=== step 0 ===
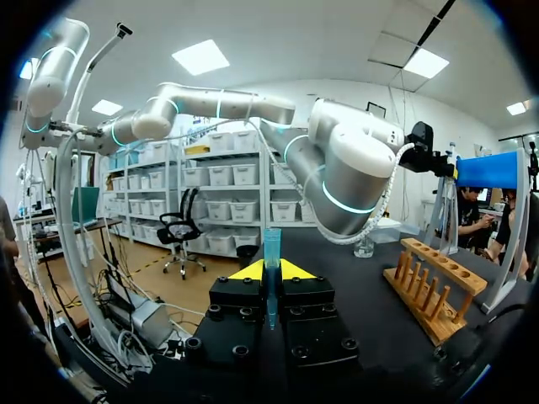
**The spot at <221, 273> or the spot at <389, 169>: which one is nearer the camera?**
the spot at <389, 169>

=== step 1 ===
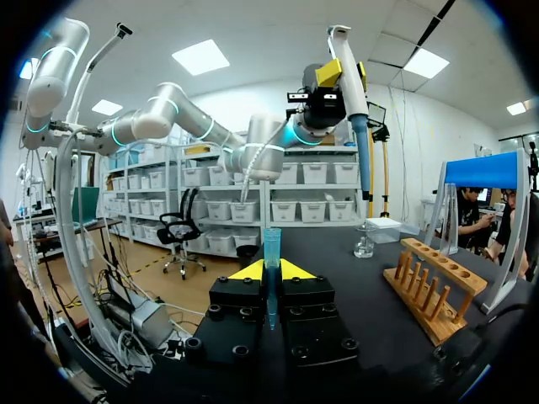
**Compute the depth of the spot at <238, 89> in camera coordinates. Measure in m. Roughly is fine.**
approximately 2.5 m

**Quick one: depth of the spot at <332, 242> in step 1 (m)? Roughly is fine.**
approximately 0.6 m

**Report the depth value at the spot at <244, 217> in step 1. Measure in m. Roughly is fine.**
approximately 2.0 m

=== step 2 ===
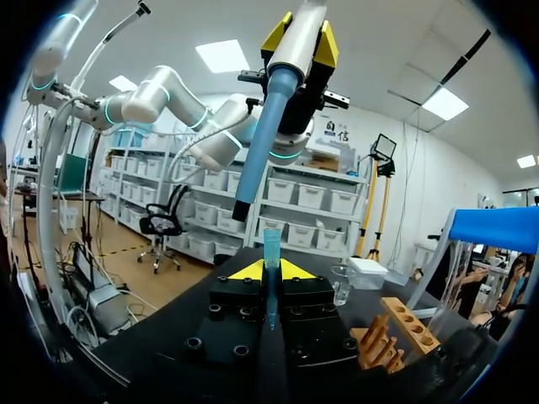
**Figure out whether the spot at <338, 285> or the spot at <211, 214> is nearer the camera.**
the spot at <338, 285>

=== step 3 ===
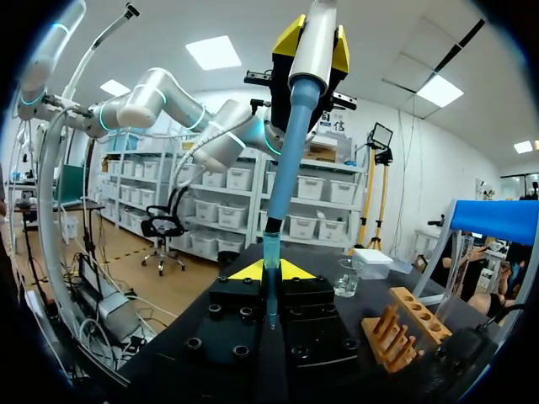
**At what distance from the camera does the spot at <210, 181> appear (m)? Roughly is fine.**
approximately 2.0 m

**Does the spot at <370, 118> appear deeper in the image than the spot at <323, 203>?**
yes

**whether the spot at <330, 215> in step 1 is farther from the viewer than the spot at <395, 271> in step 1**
yes

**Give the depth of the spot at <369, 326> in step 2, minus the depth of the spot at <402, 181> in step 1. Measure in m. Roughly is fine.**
-1.9 m

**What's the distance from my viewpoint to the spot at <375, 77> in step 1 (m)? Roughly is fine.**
approximately 1.9 m

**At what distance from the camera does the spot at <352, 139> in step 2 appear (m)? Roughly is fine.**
approximately 2.3 m

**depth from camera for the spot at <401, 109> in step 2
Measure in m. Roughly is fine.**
approximately 1.9 m

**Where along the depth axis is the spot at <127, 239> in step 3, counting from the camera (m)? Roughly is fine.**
approximately 2.0 m

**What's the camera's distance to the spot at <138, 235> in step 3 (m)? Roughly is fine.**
approximately 2.3 m

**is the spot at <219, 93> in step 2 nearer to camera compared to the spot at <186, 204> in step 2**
no

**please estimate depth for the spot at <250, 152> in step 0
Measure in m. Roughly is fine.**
approximately 2.0 m

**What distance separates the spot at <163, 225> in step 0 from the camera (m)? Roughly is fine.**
approximately 2.5 m

